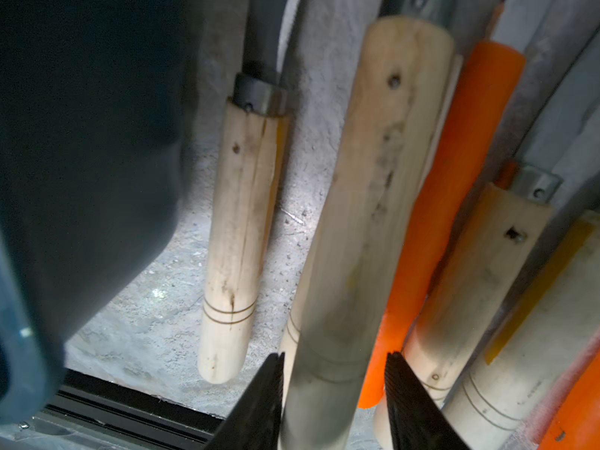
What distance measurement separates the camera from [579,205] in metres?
0.079

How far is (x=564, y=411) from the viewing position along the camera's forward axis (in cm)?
10.9

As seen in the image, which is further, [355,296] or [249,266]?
[249,266]

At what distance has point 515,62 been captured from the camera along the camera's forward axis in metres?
0.064

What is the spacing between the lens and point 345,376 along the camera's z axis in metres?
0.069

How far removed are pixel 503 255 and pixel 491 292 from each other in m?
0.013

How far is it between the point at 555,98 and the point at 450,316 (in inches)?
2.84

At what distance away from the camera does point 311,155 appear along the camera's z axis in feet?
0.317

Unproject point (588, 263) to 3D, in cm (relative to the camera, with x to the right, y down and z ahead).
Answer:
(9.3, 1.2, 7.1)

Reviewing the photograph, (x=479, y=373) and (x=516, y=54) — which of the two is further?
(x=479, y=373)

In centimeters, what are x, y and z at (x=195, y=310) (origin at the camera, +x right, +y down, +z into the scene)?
(-5.8, 4.6, 15.3)

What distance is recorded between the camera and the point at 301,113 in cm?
9.1

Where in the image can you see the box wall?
(60, 156)

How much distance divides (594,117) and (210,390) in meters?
0.237

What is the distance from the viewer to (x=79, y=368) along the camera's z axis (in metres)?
0.212

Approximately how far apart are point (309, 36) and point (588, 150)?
97 mm

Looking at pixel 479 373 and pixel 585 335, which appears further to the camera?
pixel 479 373

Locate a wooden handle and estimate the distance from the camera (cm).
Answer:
(352, 234), 6.0 cm

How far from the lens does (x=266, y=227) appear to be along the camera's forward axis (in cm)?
9.9
